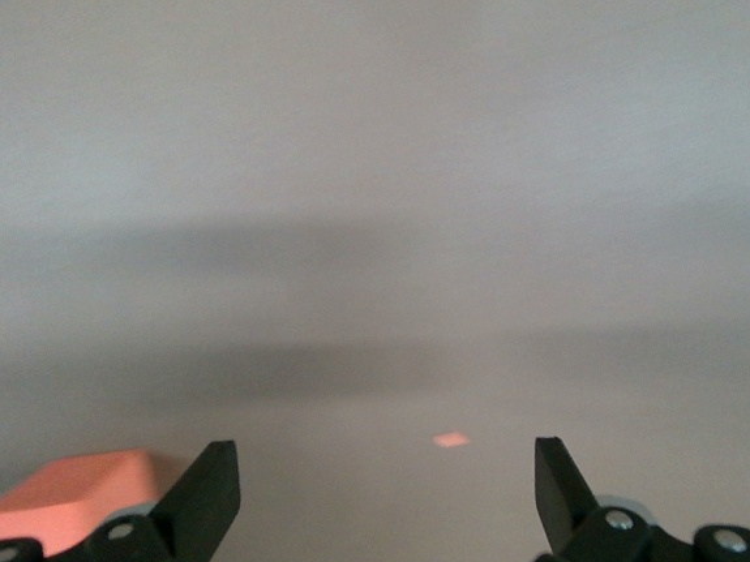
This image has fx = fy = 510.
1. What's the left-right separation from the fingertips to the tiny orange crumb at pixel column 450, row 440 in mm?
right: 32 mm
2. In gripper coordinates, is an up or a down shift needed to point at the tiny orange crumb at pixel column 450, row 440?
down
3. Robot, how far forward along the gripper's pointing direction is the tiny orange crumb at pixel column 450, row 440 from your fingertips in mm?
154 mm
